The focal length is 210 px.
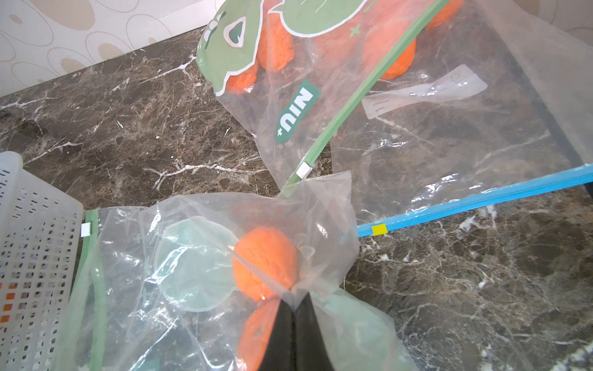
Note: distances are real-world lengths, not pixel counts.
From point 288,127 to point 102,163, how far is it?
14.55 inches

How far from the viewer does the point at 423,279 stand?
0.22m

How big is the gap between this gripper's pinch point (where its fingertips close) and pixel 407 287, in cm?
17.8

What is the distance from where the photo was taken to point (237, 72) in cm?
28.5

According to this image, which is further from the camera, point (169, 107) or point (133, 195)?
point (169, 107)

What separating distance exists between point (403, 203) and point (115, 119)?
1.727 ft

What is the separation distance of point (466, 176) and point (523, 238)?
7.5 centimetres

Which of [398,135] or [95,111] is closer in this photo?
[398,135]

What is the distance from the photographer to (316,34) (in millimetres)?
197

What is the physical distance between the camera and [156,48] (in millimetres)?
452

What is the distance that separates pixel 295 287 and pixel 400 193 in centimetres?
17.1

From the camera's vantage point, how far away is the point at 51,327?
282 mm

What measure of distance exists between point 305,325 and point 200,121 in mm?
361

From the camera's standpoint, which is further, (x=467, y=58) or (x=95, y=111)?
(x=95, y=111)

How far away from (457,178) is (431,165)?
1.18 inches

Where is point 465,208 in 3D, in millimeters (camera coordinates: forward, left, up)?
(229, -187, -25)

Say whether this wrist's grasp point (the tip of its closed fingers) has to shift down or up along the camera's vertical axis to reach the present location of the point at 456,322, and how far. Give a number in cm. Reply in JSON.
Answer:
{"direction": "down", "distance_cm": 7.5}

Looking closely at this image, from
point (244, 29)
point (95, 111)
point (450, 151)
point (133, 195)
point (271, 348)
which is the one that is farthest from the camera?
point (95, 111)

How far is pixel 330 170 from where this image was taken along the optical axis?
27.8 cm

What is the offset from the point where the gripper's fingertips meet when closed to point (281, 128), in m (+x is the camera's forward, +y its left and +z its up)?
(0.145, 0.017, 0.111)

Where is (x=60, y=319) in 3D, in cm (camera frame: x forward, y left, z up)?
(29.3, 33.3, -17.8)

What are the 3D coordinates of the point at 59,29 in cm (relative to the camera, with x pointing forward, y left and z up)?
(45.3, 51.8, 31.6)

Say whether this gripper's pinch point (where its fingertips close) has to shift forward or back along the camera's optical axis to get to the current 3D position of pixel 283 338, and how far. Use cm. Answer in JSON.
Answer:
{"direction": "back", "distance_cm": 2.8}

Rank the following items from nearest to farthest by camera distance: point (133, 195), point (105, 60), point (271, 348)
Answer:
point (271, 348) < point (133, 195) < point (105, 60)

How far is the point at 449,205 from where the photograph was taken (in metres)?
0.23

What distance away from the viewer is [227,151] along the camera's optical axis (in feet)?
1.06

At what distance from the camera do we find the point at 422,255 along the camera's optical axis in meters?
0.23
